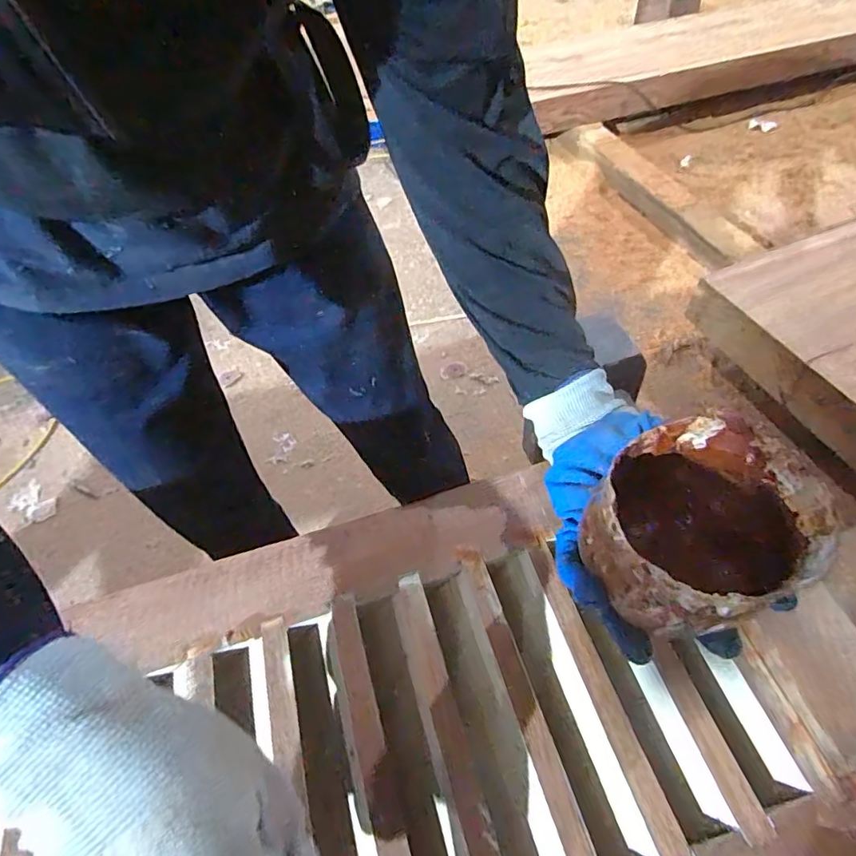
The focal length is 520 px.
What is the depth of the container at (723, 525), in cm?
24.5
